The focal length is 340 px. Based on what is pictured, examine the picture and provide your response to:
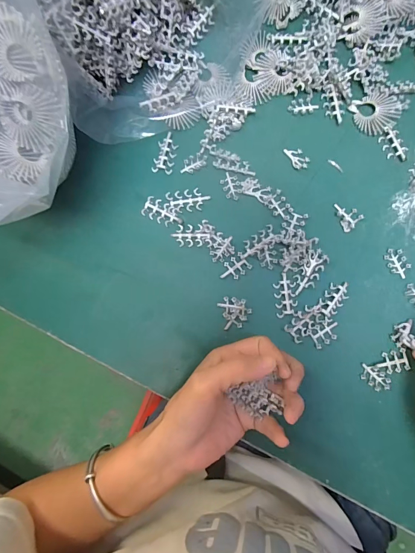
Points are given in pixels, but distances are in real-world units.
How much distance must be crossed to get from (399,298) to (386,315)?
0.019 m

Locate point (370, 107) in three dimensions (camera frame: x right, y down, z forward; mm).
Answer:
(157, -163, 324)

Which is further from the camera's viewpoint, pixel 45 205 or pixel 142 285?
pixel 142 285

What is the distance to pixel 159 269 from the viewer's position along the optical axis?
0.319 metres

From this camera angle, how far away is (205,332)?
0.311 metres

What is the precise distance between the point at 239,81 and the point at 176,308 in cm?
23.1

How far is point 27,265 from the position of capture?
0.327 meters

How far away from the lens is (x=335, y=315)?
0.308m

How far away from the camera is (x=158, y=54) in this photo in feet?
1.074

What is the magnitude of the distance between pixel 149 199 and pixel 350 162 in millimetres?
197

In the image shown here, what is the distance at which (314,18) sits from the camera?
1.083 feet

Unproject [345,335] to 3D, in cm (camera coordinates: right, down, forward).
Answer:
(12.6, 5.4, 30.6)

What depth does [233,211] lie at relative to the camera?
0.323 metres

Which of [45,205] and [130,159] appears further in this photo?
[130,159]

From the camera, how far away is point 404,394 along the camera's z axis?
0.970ft

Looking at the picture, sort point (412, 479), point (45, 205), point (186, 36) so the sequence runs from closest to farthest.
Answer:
1. point (45, 205)
2. point (412, 479)
3. point (186, 36)

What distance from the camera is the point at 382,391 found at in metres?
0.298

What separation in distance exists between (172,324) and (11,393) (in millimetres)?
968

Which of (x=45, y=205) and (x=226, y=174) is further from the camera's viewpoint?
(x=226, y=174)

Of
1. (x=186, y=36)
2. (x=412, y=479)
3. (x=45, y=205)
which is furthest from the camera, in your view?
(x=186, y=36)

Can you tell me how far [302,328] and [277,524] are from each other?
15.4cm

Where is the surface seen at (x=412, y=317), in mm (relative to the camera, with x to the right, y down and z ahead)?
(186, 37, 304)

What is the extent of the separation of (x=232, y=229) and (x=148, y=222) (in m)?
0.082
